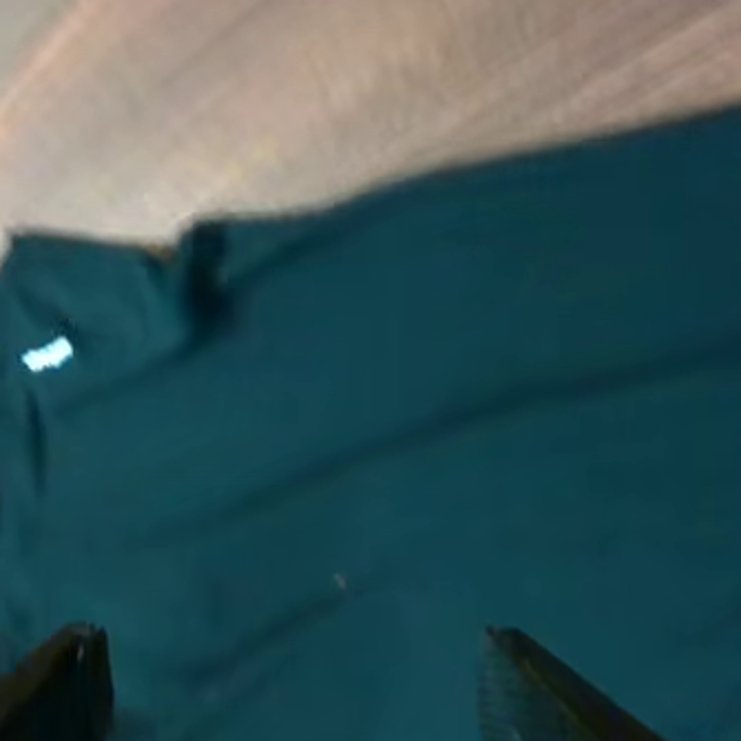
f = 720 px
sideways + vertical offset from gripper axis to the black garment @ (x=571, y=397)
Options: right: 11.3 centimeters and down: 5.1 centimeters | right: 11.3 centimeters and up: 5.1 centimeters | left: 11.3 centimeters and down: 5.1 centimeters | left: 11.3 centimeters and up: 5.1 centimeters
right: 11.3 centimeters and down: 5.1 centimeters

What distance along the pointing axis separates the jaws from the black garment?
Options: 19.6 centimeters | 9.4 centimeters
19.6 centimeters

